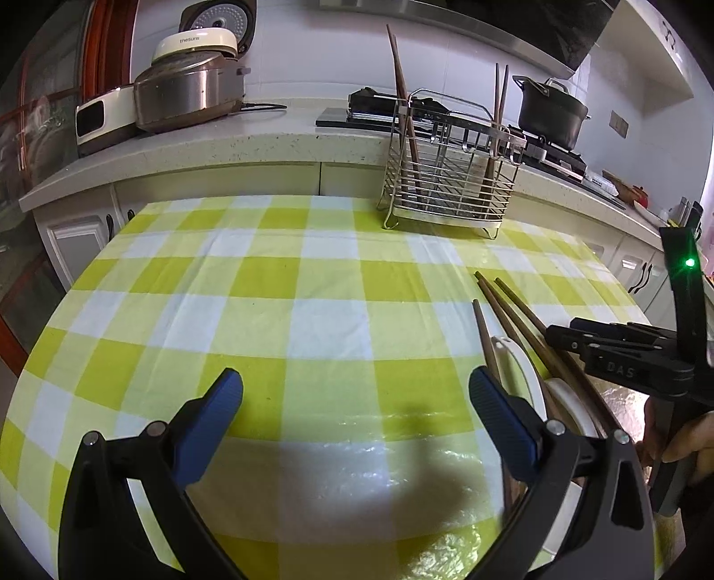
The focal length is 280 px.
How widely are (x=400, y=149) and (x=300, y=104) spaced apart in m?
0.66

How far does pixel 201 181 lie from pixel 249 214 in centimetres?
11.9

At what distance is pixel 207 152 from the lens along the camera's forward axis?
29.6 cm

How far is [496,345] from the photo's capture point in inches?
7.74

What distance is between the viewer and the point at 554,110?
0.45 metres

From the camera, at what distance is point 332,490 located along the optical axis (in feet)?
0.37

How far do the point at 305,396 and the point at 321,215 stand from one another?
0.24 m

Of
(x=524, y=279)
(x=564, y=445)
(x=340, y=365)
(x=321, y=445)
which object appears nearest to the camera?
(x=564, y=445)

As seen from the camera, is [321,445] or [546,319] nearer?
[321,445]

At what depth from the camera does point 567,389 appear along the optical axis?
15.0 centimetres

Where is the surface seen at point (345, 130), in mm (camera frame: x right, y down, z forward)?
(-15, -226, 335)

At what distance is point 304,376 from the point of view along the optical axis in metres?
0.16

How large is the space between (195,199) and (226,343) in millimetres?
298

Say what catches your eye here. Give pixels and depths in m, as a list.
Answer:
- kitchen counter (223, 147): 0.296 m
- black pot (551, 112): 0.454 m
- rice cooker (188, 85): 0.370 m

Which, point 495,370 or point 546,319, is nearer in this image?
point 495,370

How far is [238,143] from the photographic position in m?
0.30

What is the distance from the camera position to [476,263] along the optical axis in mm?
288

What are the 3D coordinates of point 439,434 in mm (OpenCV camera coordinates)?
(49, 82, 141)
